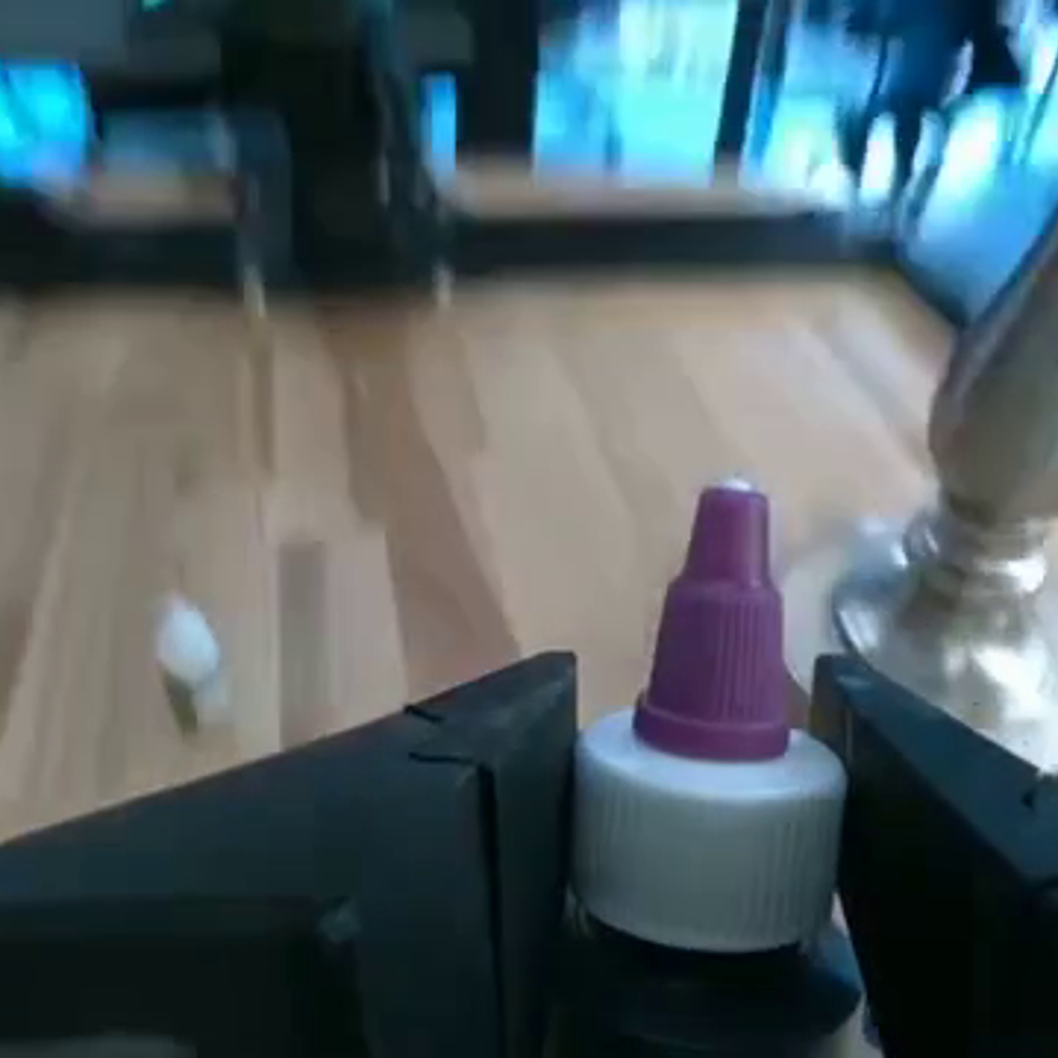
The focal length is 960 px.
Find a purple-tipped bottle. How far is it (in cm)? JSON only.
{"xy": [709, 789], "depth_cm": 8.0}
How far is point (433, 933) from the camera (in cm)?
4.8
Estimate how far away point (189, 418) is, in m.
0.438
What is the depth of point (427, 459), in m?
0.435
